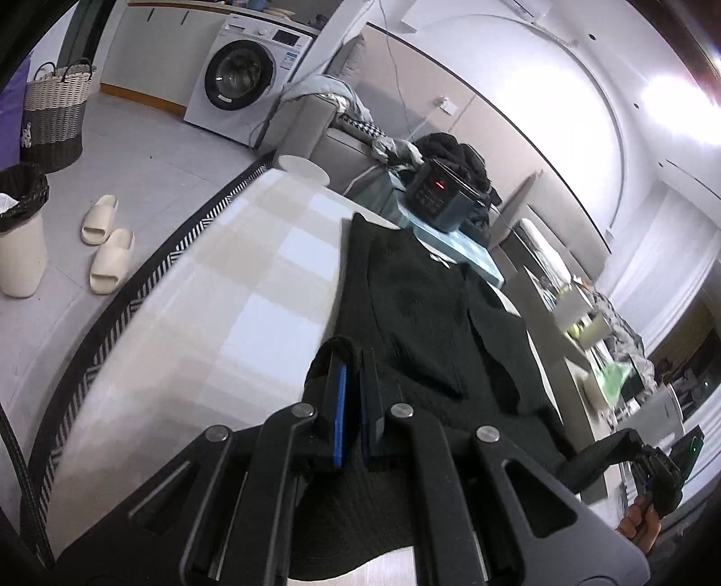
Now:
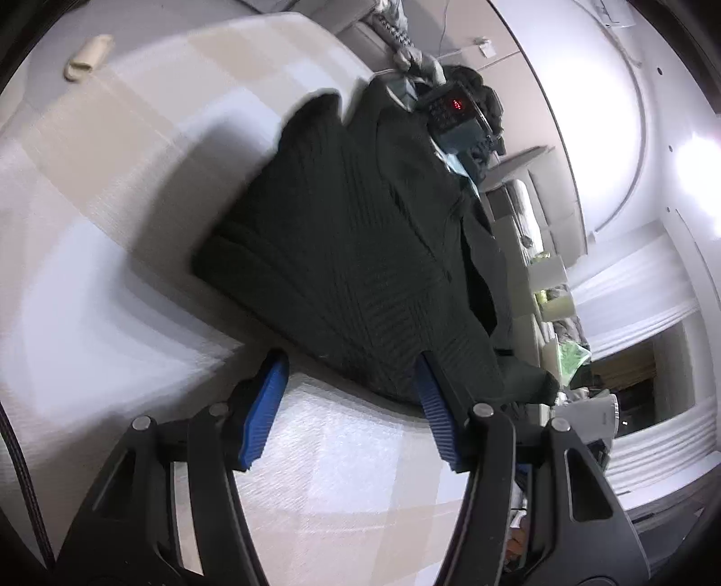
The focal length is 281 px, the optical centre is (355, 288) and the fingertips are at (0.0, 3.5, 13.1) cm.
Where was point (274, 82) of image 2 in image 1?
[275, 275]
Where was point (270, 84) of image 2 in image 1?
[272, 278]
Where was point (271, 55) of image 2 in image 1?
[263, 241]
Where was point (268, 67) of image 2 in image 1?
[265, 257]
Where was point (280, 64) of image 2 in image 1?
[273, 249]
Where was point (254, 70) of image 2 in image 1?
[255, 267]
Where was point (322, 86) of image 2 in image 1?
[314, 255]
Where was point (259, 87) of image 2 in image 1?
[266, 287]
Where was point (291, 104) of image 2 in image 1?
[298, 293]
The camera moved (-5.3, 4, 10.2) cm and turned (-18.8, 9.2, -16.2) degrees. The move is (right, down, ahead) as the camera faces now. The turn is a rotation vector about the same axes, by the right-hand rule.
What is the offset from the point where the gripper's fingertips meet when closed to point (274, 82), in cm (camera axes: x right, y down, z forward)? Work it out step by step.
Same point in image 1: (275, 275)
Lens distortion: too large to triangulate
Depth by eye ≈ 16.6 cm
Right of the camera ≈ -6.3 cm
Down from the camera ≈ -15.9 cm
From the fingertips = (right, down, depth) - fingertips = (-6.3, -15.9, 16.6) - (0.0, 3.5, 13.1) = (-6.3, -19.4, 3.5) cm
Would closing now pinch that exact spot? no
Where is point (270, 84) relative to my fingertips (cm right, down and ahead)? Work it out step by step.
Same point in image 1: (272, 278)
Lens distortion: too large to triangulate
Depth by eye ≈ 16.2 cm
Right of the camera ≈ -6.4 cm
Down from the camera ≈ -15.4 cm
From the fingertips = (right, down, depth) - fingertips = (-6.4, -15.4, 16.2) - (0.0, 3.5, 13.1) = (-6.4, -18.9, 3.1) cm
Would closing now pinch that exact spot? no
